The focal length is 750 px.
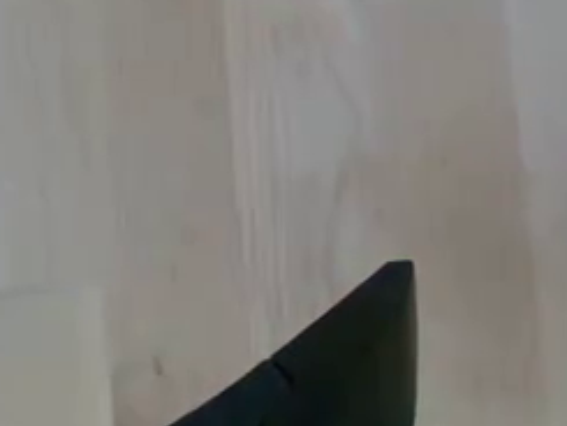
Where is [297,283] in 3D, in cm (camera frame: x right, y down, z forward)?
(0.6, 2.3, 25.5)

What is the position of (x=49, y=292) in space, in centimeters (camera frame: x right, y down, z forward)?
(-7.5, 2.6, 27.6)

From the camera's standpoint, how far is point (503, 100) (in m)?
0.24

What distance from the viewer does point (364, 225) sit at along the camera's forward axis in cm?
24.9

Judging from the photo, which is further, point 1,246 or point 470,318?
point 1,246

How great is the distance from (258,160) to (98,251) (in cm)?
6.2

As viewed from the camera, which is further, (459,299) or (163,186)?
(163,186)

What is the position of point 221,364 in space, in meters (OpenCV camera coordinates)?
(-0.019, 0.050, 0.263)

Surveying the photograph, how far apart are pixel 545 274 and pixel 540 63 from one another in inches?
2.73

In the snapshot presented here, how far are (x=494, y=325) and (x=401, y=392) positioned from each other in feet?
0.52

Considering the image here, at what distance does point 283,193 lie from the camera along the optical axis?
0.26m

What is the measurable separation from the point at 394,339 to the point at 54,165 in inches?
8.30

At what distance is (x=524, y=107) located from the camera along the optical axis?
23.5 centimetres

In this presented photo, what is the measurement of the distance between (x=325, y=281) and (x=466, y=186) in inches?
2.21

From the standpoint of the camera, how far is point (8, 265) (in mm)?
279

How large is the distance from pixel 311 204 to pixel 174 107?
57 millimetres

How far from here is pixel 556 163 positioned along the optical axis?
23.3cm

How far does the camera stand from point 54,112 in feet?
0.90

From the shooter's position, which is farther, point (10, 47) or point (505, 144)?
point (10, 47)

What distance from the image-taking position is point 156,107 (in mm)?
266

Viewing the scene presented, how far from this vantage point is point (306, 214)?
25.4 cm
